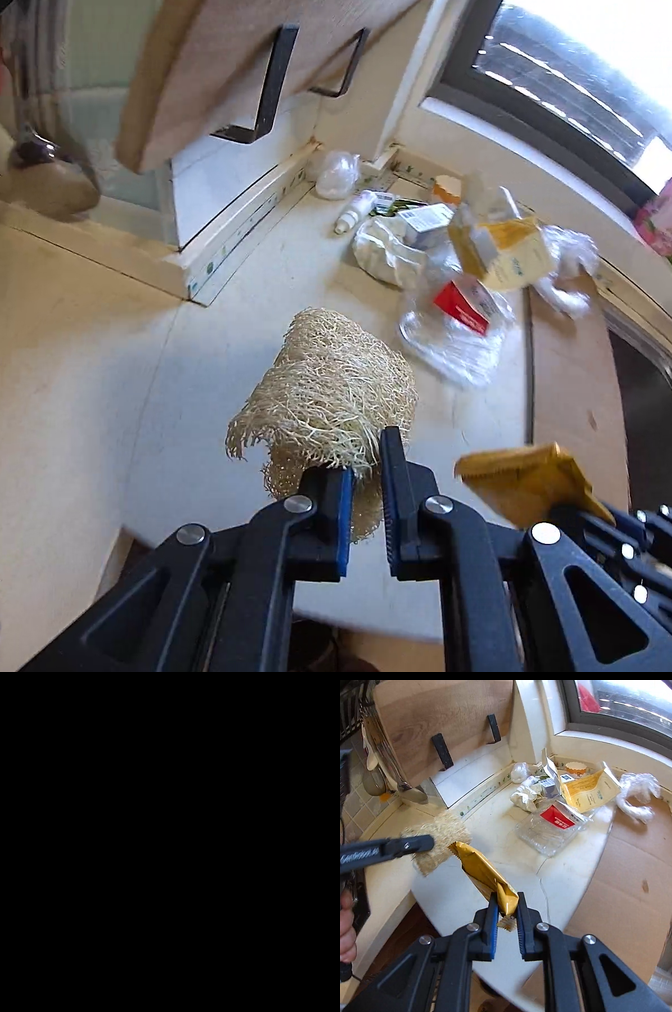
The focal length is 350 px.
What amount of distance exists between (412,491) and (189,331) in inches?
8.81

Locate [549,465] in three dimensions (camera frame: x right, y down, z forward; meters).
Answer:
(0.088, 0.053, 0.116)

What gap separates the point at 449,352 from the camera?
30.1cm

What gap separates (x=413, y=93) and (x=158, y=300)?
1.364 ft

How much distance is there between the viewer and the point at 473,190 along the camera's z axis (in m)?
0.264

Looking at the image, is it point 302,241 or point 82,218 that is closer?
point 82,218

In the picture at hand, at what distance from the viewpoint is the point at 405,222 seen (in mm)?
345

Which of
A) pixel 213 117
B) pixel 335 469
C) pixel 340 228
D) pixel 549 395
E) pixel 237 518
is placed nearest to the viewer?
pixel 335 469

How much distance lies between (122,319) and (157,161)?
0.503 ft

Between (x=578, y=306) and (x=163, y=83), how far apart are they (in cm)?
44.6

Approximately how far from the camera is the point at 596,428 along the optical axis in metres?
0.283

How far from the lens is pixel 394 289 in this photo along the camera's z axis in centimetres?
32.8

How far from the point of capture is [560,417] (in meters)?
0.279

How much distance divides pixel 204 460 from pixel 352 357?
136 millimetres

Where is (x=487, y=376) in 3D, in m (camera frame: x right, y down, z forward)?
(0.138, 0.036, 0.296)

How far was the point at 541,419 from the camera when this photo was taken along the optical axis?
274mm

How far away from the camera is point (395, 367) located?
0.511 feet

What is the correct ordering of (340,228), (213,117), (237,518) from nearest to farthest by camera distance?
(213,117) → (237,518) → (340,228)

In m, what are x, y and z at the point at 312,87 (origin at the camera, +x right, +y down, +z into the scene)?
(-0.025, -0.228, 0.258)

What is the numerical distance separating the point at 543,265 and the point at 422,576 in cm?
36.2

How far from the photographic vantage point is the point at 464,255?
30.6 cm

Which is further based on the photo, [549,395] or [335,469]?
[549,395]
